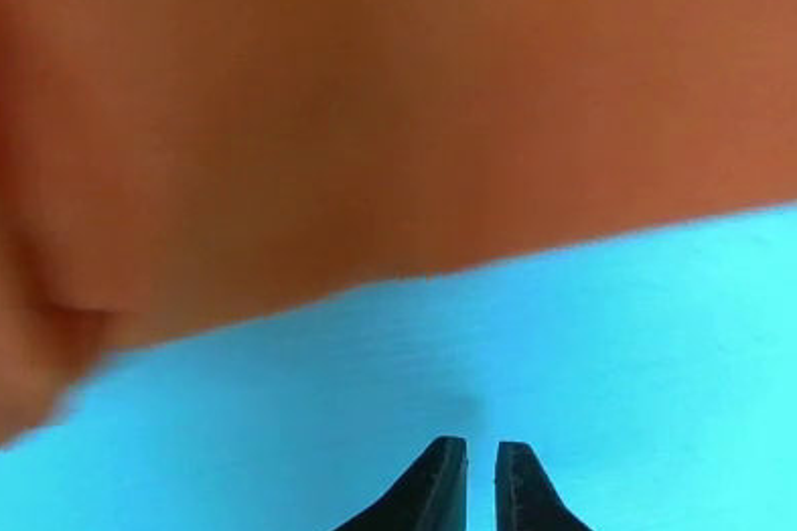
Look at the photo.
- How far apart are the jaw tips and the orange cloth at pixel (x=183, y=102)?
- About 0.078 meters from the orange cloth.
